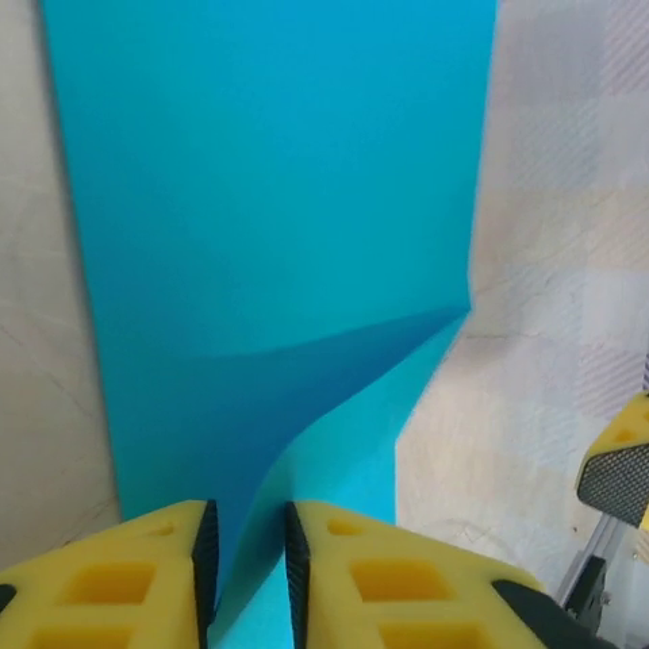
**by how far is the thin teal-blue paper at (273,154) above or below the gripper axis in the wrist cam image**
In the gripper frame, the vertical correction needed to align with the thin teal-blue paper is 5.7 cm up.

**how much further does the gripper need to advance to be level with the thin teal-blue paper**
The along-axis distance from the fingertips to the thin teal-blue paper works out to 4.3 cm.

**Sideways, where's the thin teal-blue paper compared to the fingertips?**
I need to move sideways to line up with the thin teal-blue paper, and the move is 0.5 cm right.

